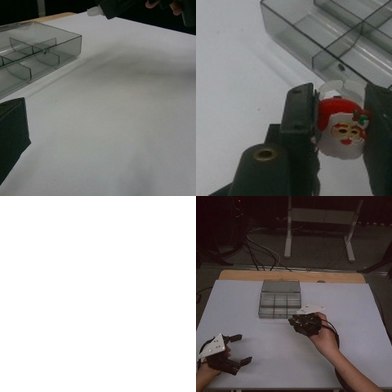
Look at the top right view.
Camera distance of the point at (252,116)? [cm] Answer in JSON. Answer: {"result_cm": 22.6}
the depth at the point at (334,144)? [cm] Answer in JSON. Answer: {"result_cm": 8.9}
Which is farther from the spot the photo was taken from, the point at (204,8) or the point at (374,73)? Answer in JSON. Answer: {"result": "point at (204,8)"}
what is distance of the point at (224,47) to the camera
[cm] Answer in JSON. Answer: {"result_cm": 26.9}
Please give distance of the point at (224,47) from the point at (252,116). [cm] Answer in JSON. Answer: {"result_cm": 8.1}
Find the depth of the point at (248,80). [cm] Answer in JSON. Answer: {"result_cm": 24.6}
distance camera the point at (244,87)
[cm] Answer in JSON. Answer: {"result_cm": 24.2}
